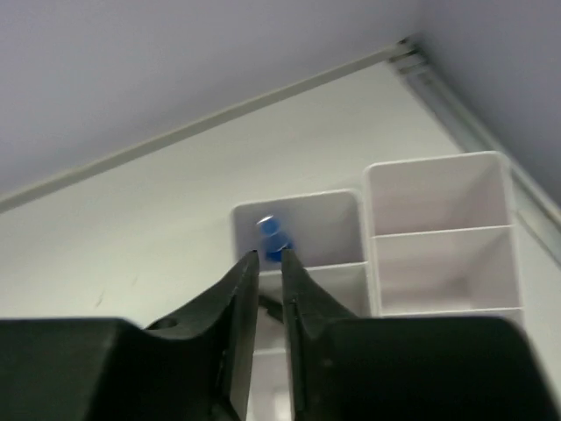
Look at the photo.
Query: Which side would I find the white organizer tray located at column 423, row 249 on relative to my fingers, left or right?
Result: For the white organizer tray located at column 423, row 249, it's right.
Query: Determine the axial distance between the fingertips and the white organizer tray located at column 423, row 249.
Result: 0.06 meters along the approach axis.
